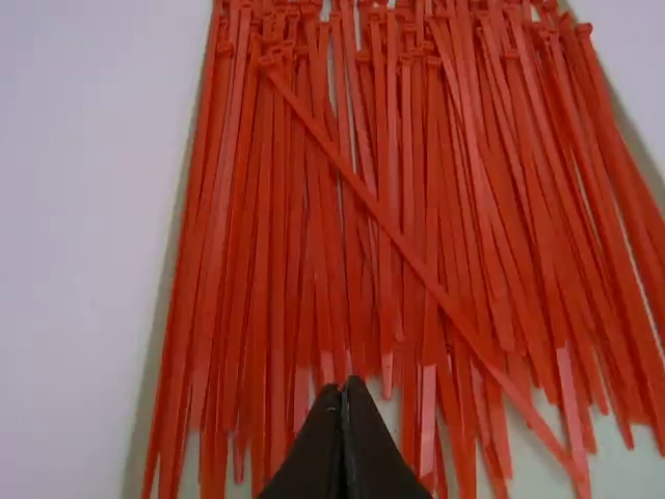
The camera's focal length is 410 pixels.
- Verify: the surface at (505, 463) has smaller depth from the camera than the surface at (567, 81). Yes or no?
= yes
- Tell me the distance from the viewpoint to the surface at (259, 440). In centimetres, please. A rough figure will do. Just the number.
= 16
- Say the depth of the surface at (588, 239). In centimetres, please. A rough figure will do. Just the number.
= 21
- How far is the surface at (463, 458) from where the picture was taken, in centimetres? A rough figure will do. Just the number.
= 16
